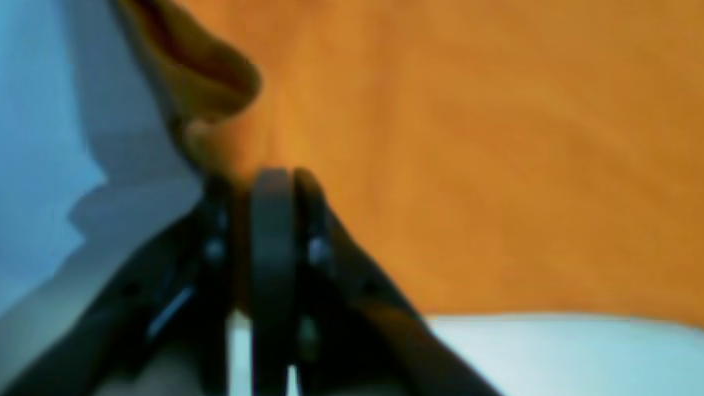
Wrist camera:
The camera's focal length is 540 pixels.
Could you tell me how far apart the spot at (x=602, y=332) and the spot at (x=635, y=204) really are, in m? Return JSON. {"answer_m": 0.047}
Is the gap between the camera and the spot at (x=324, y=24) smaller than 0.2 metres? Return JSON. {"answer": true}
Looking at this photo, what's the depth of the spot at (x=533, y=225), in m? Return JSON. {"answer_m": 0.191}
